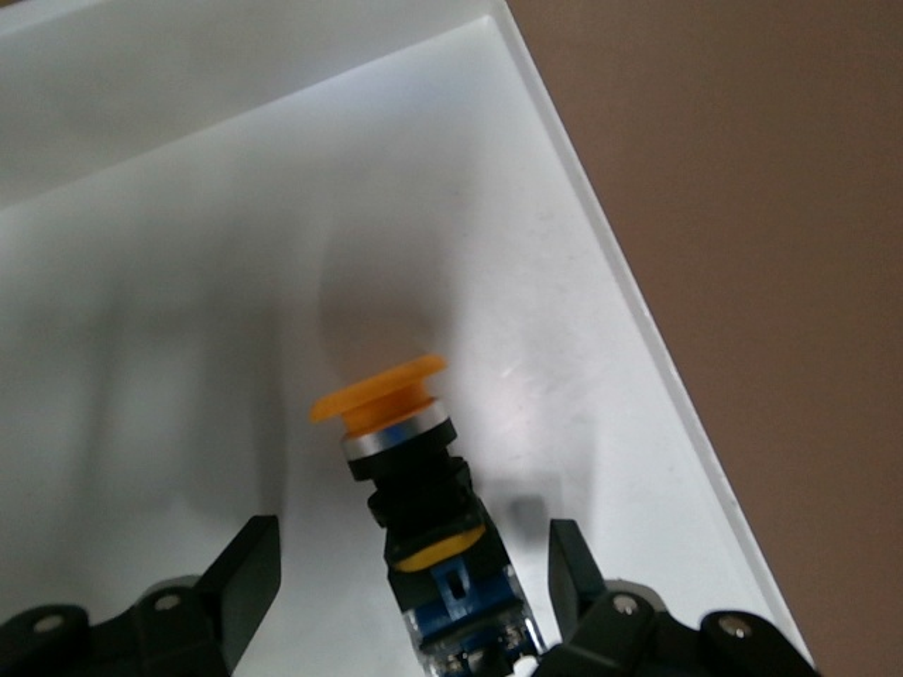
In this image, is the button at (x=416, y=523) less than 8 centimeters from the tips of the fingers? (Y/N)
Y
